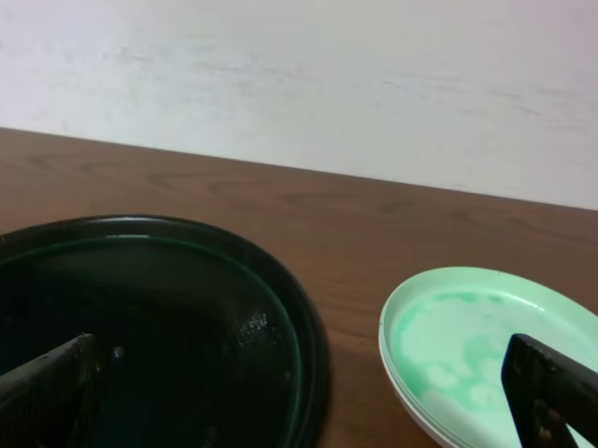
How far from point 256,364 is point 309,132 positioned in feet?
1.250

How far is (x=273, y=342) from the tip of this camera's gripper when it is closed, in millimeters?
219

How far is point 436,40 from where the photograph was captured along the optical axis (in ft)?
1.616

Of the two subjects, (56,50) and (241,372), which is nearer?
(241,372)

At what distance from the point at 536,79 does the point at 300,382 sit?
456 millimetres

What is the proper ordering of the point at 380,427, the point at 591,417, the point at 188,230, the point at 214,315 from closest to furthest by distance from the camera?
the point at 591,417, the point at 380,427, the point at 214,315, the point at 188,230

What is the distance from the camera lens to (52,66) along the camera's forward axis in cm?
63.6

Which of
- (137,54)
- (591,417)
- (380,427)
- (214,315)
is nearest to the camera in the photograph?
(591,417)

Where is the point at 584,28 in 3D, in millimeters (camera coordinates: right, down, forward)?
(323, -222, 453)

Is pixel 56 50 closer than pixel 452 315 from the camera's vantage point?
No

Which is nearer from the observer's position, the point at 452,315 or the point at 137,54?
the point at 452,315

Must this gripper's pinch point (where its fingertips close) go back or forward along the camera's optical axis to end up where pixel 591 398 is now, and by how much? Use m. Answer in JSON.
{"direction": "back", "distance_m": 0.028}

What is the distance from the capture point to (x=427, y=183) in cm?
58.1

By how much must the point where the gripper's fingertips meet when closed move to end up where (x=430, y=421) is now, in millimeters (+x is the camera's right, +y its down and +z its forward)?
(79, 83, 146)

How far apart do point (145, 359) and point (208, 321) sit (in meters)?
0.055

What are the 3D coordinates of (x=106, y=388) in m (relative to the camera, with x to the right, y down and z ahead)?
(-0.129, 0.110, 0.268)

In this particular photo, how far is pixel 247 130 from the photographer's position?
0.609 m

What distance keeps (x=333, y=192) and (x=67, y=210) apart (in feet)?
1.103

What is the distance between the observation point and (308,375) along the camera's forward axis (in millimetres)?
278

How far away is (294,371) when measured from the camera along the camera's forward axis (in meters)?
0.283

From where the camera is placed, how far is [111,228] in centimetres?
41.8

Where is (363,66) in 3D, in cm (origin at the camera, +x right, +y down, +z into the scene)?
(8.4, -20.6, 52.6)

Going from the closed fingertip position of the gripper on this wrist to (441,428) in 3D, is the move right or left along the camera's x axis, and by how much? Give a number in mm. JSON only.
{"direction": "right", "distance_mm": 85}

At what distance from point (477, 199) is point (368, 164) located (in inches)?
6.19

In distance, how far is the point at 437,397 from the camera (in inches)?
10.64

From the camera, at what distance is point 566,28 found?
456 mm

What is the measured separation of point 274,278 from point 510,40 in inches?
15.59
